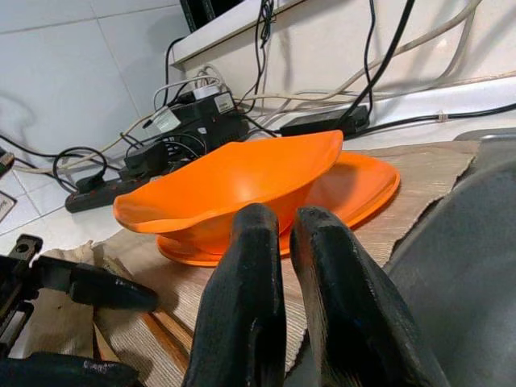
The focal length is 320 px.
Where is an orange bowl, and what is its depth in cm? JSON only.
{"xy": [224, 179], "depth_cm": 34.7}
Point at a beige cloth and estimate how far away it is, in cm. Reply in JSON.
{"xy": [429, 167], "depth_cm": 27.5}
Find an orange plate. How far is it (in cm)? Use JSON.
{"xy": [360, 183], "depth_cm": 27.3}
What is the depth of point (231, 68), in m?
0.680
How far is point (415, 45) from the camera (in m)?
0.357
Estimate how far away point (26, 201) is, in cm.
64.8
